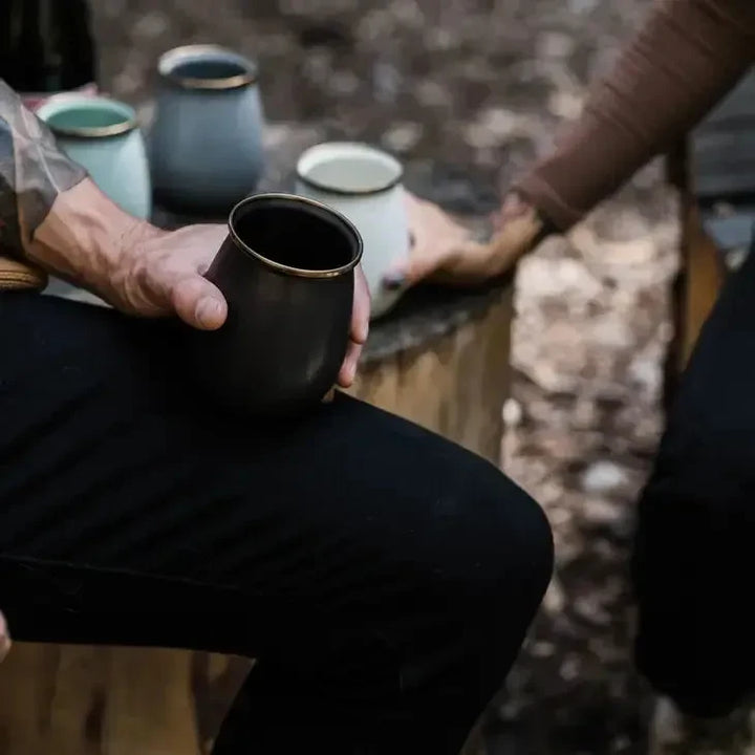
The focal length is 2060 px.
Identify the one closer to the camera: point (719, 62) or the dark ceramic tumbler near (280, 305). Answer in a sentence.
Of point (719, 62) and the dark ceramic tumbler near (280, 305), nearest the camera position is the dark ceramic tumbler near (280, 305).

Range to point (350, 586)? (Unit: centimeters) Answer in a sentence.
Point (350, 586) appears at a camera distance of 114.1 cm.

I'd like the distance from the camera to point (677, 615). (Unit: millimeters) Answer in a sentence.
Point (677, 615) is at a depth of 1445 mm.

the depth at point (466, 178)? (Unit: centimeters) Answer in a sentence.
Measured from the camera, point (466, 178) is 162.6 cm away.

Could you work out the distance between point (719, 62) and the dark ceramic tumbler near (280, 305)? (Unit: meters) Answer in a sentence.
The real-world distance between point (719, 62) and the dark ceramic tumbler near (280, 305) is approximately 0.554 m.

